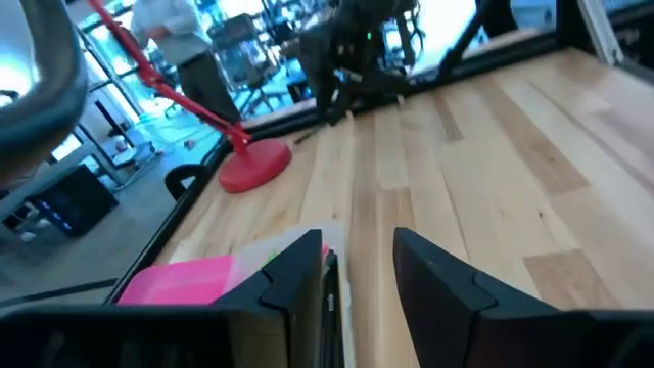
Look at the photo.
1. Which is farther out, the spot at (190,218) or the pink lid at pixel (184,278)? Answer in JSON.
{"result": "spot at (190,218)"}
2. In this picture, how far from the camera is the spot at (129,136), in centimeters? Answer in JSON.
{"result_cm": 420}
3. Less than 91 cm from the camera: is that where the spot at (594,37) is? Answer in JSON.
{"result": true}
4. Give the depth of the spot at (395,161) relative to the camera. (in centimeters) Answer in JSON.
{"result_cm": 50}
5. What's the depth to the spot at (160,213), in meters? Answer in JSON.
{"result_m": 2.77}
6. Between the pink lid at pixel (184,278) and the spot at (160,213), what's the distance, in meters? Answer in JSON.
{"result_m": 2.66}
